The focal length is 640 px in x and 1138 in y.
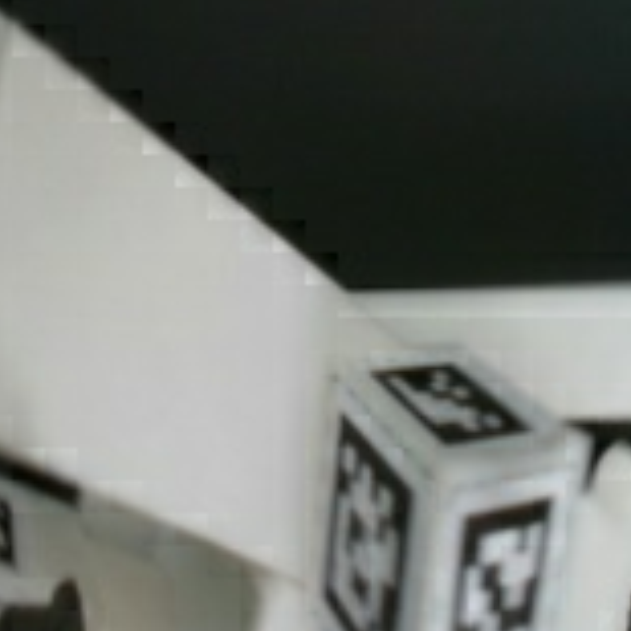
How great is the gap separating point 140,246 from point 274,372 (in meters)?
0.025

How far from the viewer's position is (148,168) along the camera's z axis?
0.093 metres

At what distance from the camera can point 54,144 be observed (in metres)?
0.088

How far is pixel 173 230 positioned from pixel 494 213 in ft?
0.471

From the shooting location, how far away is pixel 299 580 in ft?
0.387

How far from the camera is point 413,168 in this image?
0.699 ft

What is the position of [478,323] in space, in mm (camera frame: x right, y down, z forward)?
(47, 1, 184)

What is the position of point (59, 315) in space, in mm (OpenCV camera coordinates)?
(-36, 0, 91)

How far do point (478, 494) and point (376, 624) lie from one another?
0.021 metres

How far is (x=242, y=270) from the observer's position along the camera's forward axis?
4.00 inches

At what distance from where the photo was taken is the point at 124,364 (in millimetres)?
96

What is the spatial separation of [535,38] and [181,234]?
15.5cm

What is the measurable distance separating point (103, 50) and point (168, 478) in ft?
0.438

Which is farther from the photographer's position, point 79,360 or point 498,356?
point 498,356

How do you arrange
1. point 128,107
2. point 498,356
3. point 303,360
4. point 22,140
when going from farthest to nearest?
point 128,107 > point 498,356 > point 303,360 > point 22,140

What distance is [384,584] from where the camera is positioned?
0.101 m

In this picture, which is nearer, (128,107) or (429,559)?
(429,559)

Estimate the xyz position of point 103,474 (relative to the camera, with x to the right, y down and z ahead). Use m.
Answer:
(-0.032, 0.013, 0.097)

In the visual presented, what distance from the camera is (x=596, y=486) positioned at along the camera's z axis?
205mm

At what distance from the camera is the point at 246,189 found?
212 mm

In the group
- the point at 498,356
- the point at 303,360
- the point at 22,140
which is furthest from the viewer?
the point at 498,356

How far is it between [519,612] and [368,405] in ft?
0.099

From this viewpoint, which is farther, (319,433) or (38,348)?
(319,433)
